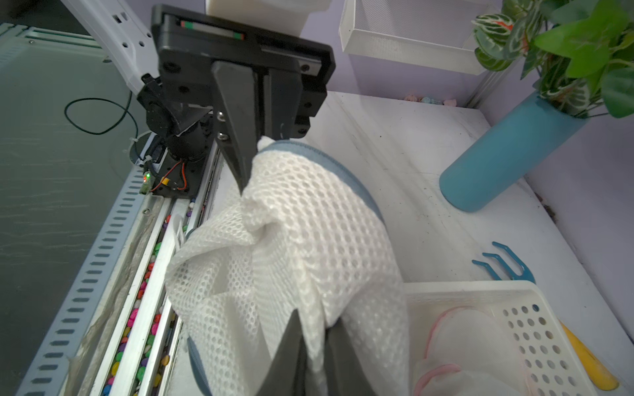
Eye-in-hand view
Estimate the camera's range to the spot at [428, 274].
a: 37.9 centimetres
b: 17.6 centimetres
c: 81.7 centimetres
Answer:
a
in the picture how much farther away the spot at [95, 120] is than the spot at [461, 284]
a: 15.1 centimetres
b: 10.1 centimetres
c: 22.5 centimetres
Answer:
a
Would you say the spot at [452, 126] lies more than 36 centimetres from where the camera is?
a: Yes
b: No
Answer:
a
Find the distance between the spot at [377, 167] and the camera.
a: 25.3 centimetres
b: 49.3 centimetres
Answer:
b
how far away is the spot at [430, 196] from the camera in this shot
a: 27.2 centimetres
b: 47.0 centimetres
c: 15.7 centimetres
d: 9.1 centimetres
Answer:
b
